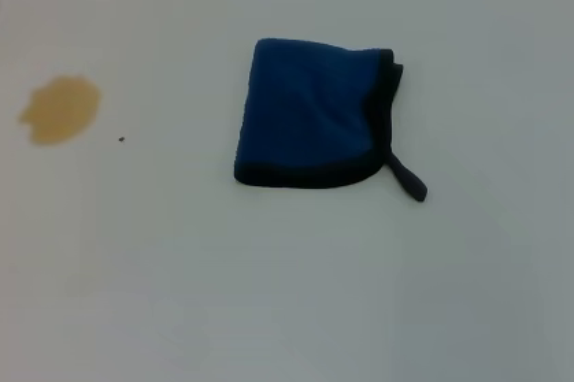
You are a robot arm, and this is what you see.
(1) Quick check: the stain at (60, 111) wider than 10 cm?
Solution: no
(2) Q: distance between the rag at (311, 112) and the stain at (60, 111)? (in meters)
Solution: around 0.181 m
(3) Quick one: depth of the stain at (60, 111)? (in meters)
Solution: around 0.602 m
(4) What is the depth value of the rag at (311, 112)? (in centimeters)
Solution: around 58.6 cm
